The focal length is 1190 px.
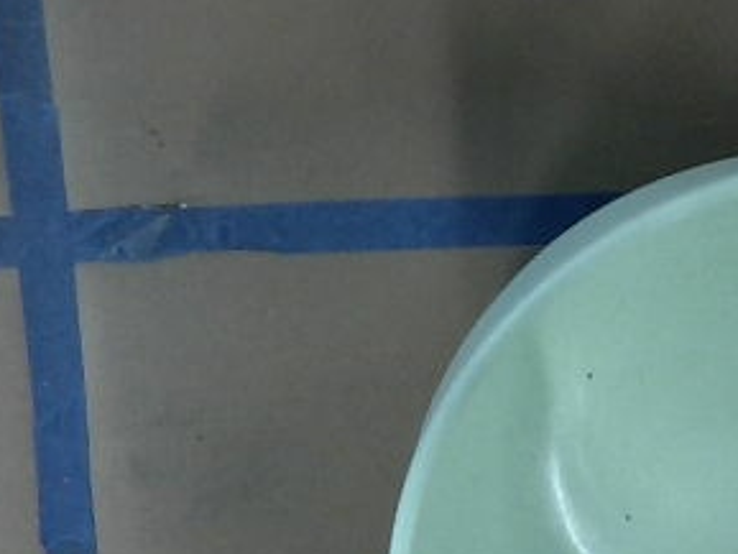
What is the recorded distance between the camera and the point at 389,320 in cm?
23.0

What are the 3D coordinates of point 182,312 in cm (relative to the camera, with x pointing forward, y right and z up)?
(22.8, -3.5, -0.7)

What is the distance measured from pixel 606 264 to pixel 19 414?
11.5cm

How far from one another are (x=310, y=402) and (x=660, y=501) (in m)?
0.074

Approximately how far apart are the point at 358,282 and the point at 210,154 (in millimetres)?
37

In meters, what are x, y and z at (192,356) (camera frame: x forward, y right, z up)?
(0.231, -0.033, -0.015)

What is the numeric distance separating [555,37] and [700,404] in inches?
3.11

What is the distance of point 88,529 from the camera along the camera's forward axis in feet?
0.797

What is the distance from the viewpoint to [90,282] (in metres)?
0.226

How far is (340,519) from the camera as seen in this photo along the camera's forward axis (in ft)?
0.802

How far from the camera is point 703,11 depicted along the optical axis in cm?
21.1

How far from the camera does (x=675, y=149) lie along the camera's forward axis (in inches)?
8.65

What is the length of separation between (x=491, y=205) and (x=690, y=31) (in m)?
0.049

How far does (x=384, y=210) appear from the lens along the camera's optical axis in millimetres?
222

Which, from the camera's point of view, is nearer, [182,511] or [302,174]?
[302,174]

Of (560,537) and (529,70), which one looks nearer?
(529,70)

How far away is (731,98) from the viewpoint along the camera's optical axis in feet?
0.709

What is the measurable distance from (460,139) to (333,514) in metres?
0.081

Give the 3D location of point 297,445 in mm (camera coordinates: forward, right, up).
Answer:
(238, -14, -33)

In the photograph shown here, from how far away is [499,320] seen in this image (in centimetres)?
17.9
